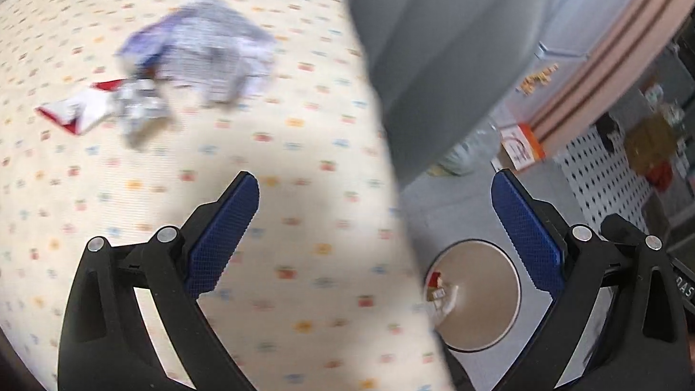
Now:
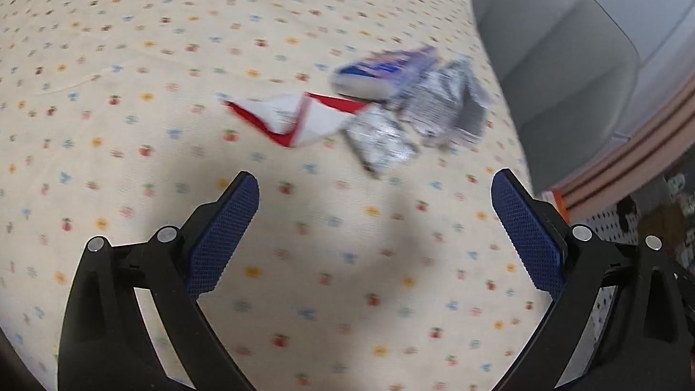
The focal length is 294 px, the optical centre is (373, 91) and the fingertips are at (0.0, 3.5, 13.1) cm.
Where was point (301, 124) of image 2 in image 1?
[81, 112]
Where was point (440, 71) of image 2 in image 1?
[186, 23]
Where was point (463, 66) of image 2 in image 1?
[205, 10]
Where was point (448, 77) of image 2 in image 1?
[188, 27]
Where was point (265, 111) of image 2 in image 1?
[62, 108]
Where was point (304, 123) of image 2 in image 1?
[83, 111]
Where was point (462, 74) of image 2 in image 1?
[206, 19]
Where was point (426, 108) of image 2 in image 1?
[187, 66]
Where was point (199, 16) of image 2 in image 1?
[43, 44]
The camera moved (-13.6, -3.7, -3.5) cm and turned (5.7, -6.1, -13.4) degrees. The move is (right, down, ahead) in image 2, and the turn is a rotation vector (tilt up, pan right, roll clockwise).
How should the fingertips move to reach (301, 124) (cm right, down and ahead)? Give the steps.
Match in image 1: (81, 112)
Lens distortion: too large to triangulate
Estimated depth ≈ 17.7 cm
Right of the camera ≈ -4.5 cm
Down from the camera ≈ 2.0 cm
From the fingertips = (right, down, depth) − fingertips = (-4.5, 2.0, 17.7) − (0.0, 3.5, 13.1) = (-4.5, -1.5, 4.6) cm
Between the fingers? no
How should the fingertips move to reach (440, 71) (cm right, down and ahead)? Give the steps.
Match in image 1: (186, 23)
Lens distortion: too large to triangulate
Estimated depth ≈ 20.2 cm
Right of the camera = (x − centre x) × depth / focal length = (440 − 373) × 20.2 / 294 = 4.6 cm
Down from the camera = (y − centre y) × depth / focal length = (71 − 91) × 20.2 / 294 = -1.4 cm
From the fingertips = (right, down, depth) − fingertips = (4.6, -1.4, 20.2) − (0.0, 3.5, 13.1) = (4.6, -4.9, 7.1) cm
Between the fingers? no
